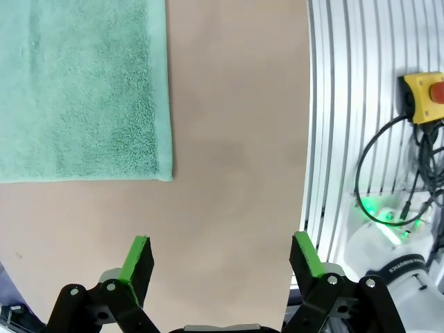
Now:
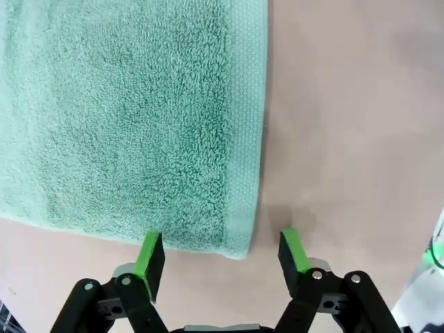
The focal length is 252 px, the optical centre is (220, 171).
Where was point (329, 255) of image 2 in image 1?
[223, 177]
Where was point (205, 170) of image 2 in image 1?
[143, 127]
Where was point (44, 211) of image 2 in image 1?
[54, 166]
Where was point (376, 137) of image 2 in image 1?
[233, 99]
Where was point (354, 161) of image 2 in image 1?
[222, 114]
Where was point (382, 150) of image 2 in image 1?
[239, 106]
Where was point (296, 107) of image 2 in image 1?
[184, 89]
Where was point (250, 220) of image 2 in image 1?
[169, 154]
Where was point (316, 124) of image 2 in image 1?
[196, 96]
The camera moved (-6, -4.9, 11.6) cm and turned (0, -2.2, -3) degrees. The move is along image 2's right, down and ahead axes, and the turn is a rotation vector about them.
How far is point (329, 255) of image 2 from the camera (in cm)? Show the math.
Same point in image 1: (223, 177)
Lens distortion: too large to triangulate
Depth: about 15.1 cm
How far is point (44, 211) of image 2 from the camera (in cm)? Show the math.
Same point in image 1: (54, 166)
Lens distortion: too large to triangulate
Depth: about 17.0 cm
